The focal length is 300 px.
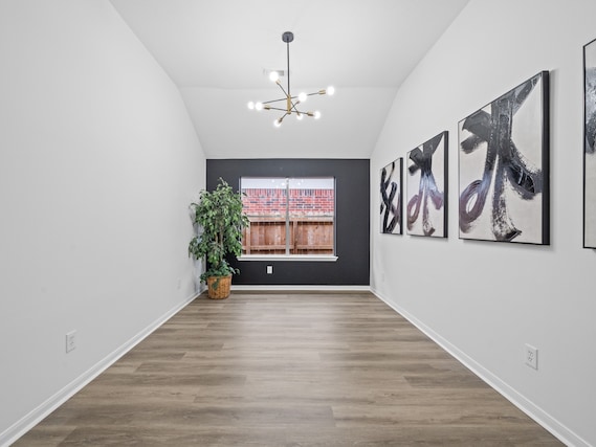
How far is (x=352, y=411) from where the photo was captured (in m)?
1.83

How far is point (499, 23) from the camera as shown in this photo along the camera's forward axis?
2.18m

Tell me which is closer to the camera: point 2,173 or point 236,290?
point 2,173

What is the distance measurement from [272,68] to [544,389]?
3.65 meters

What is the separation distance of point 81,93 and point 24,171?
30.6 inches

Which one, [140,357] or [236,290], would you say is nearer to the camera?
[140,357]

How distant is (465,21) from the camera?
259 cm

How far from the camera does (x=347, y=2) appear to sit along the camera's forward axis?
250cm

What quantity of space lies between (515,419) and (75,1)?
3.84 metres

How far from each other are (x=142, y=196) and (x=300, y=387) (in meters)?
2.27

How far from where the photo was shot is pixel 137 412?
5.76 feet

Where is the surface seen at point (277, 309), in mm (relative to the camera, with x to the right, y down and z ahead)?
(-288, 1143, 4018)

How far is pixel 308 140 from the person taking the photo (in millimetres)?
4964

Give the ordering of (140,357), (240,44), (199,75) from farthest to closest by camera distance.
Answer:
1. (199,75)
2. (240,44)
3. (140,357)

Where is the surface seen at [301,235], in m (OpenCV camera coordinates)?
(0.04, 0.21, 5.56)

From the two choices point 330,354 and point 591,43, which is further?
point 330,354

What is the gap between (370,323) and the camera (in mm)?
3483

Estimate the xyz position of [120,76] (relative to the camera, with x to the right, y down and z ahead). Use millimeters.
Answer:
(-1549, -1278, 2572)

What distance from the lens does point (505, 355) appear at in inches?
81.4

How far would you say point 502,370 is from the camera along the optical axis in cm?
209

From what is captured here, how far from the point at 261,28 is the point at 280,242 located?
11.6ft

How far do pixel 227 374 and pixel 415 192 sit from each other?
2.67m

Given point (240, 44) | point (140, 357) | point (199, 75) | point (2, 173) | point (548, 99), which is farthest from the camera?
point (199, 75)
